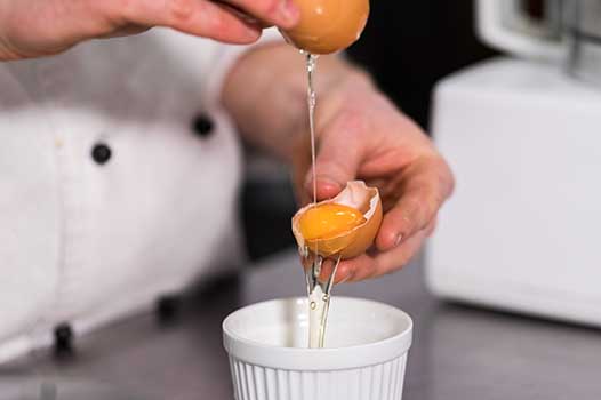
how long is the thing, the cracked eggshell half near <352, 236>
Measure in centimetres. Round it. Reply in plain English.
About 5 centimetres, I think.
